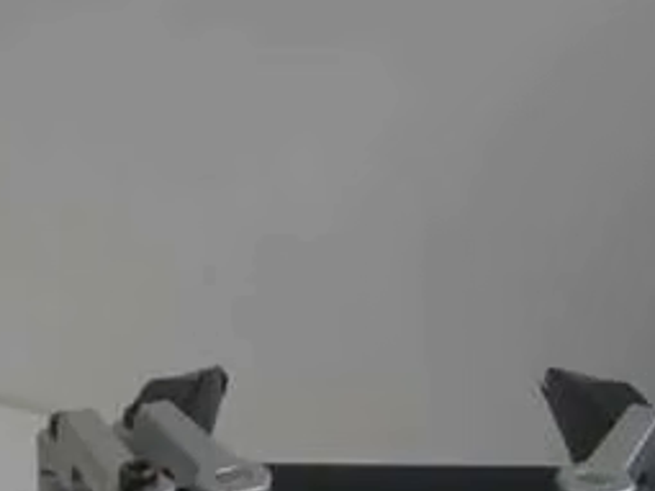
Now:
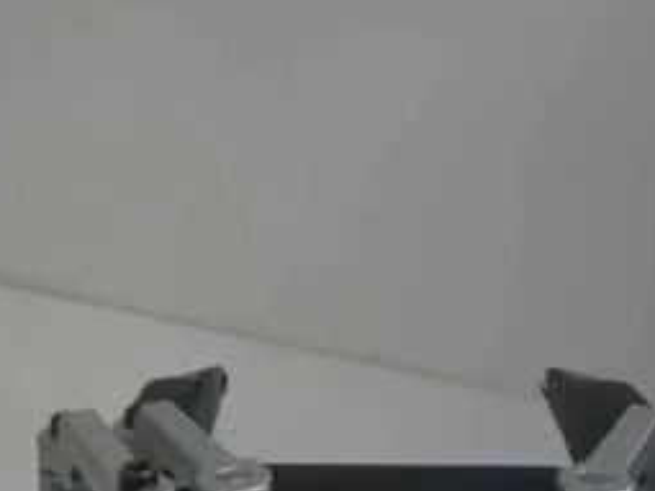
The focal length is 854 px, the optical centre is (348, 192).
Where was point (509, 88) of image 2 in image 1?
[371, 175]
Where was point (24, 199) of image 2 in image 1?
out of view
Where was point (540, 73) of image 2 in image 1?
[402, 162]
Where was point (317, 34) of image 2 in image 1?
[180, 109]
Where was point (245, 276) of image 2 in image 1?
[89, 356]
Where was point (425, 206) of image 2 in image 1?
[281, 290]
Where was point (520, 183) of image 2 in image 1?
[378, 271]
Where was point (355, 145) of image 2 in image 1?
[214, 224]
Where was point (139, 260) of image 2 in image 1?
out of view
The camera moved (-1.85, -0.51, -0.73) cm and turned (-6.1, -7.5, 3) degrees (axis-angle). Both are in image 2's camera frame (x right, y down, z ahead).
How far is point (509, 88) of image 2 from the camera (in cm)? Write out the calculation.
Same point in image 1: (371, 175)
Lens distortion: small
With the camera's turn undone = (371, 175) rotated by (6.1, 7.5, -3) degrees = (481, 78)
Shift in x = 481 − 509 = -28 px
Pixels from centre = 481 − 348 = 133 px
Depth = (focal length × move right − pixels from centre × move ahead) / shift = (854 × (-1.85) − 133 × (-0.73)) / (-28) = (-1579.9 − (-97.09)) / (-28) = -1482.81 / (-28) = 53.0 cm
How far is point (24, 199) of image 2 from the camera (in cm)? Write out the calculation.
Same point in image 1: out of view, so can't triangulate
Depth by eye ≈ 58.4 cm
